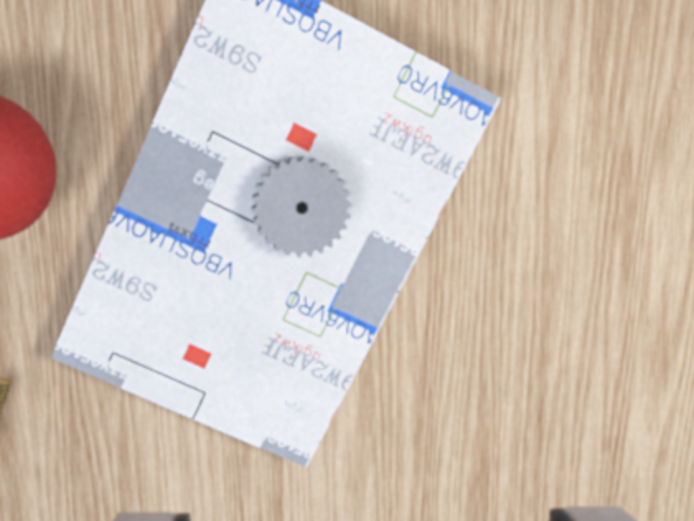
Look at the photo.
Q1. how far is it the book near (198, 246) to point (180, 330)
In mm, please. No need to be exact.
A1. 45 millimetres

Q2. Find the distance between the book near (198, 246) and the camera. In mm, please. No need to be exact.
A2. 355 millimetres

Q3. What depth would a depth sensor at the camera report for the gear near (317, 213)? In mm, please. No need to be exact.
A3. 340 millimetres

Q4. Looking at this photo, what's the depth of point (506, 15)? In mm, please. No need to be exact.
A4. 387 millimetres

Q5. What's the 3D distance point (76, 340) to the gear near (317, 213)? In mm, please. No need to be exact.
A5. 141 millimetres

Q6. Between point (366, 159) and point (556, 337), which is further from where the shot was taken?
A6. point (556, 337)

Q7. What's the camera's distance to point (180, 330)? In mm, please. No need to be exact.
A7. 360 millimetres

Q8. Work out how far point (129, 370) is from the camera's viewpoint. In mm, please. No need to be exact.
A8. 360 millimetres

